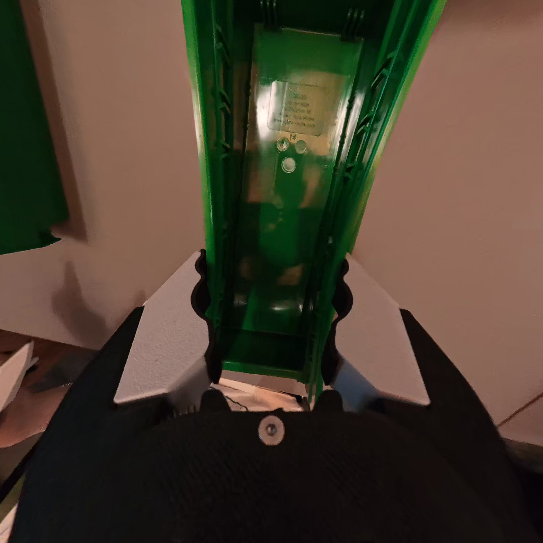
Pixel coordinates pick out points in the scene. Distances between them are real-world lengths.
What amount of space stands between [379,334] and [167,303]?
7.9 centimetres

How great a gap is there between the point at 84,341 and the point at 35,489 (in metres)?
0.481

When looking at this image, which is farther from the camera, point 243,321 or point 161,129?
point 161,129

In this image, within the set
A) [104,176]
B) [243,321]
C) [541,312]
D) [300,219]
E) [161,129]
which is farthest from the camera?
[541,312]

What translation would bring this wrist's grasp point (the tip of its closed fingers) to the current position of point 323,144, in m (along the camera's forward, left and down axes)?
(0.013, -0.037, -0.078)

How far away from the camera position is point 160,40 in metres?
0.211

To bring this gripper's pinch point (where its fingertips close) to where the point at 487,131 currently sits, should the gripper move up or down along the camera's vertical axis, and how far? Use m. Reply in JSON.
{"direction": "up", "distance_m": 0.124}

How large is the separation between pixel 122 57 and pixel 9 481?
5.121 ft

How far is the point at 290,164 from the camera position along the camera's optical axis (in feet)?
0.561

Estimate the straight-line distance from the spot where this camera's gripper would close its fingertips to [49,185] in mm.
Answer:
291

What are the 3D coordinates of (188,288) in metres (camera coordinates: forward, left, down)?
(0.097, 0.035, 0.007)

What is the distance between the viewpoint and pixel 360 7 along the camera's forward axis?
13.0 centimetres

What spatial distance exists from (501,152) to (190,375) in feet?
1.130

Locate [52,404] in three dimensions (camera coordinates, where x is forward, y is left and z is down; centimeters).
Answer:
(32.0, 30.7, 18.7)

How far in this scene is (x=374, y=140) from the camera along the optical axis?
0.106 m

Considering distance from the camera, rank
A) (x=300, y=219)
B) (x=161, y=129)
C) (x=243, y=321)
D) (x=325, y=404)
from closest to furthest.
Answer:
(x=325, y=404)
(x=300, y=219)
(x=243, y=321)
(x=161, y=129)

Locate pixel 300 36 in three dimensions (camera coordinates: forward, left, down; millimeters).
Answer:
(148, -19, -152)

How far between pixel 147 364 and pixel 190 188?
25.0 cm

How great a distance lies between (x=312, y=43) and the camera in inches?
5.84

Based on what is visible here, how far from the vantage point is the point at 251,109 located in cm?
15.9

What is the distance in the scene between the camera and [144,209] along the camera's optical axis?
289 millimetres

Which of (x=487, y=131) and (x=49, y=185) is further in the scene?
(x=49, y=185)

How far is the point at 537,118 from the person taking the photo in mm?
219

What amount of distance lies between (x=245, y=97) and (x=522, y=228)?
34.1 centimetres

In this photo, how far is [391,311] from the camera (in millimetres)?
87

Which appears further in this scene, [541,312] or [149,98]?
[541,312]

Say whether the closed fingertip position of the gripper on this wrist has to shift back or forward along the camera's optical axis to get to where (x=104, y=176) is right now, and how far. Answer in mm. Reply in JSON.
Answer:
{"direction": "forward", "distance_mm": 120}
